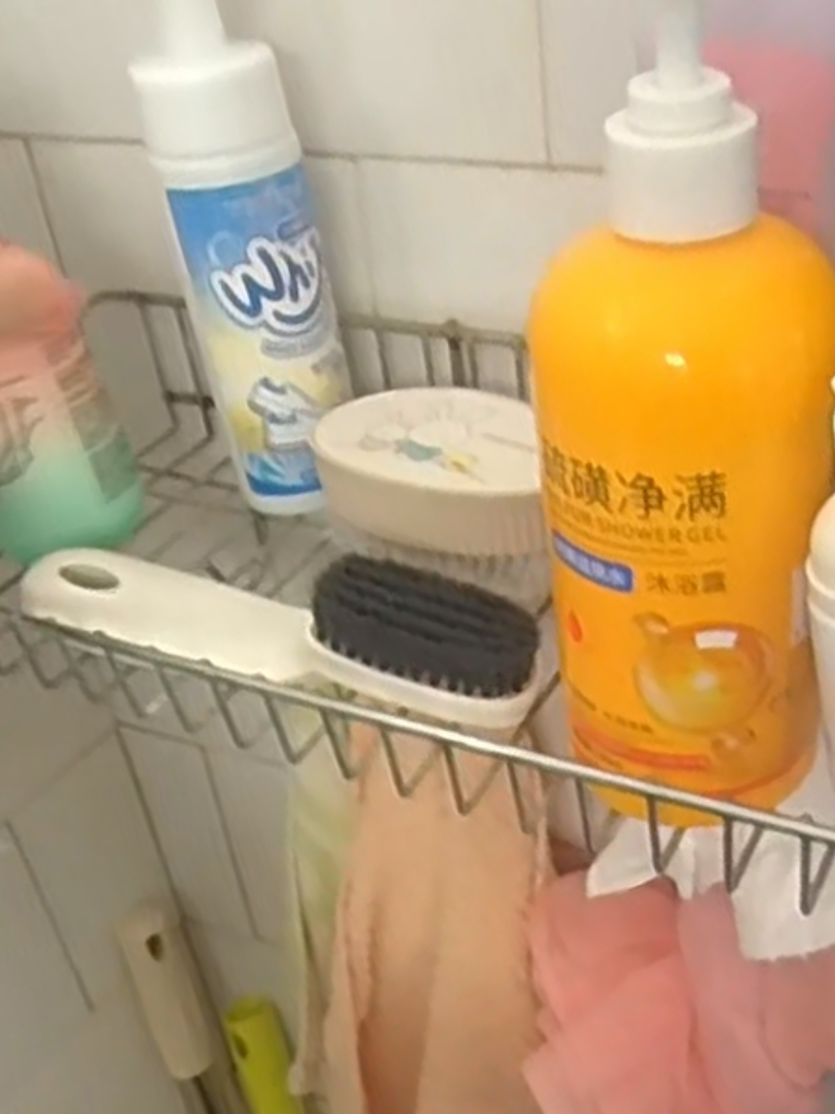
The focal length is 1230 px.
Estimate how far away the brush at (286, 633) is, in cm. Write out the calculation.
Edges: (20, 583), (541, 693)
Actual span parallel to the image plane ≈ 16.0 cm
Span in pixels = √((541 - 20)² + (693 - 583)²) = 532 px
Depth = focal length · actual span / span in pixels = 1230 · 16.0 / 532 = 37.0 cm
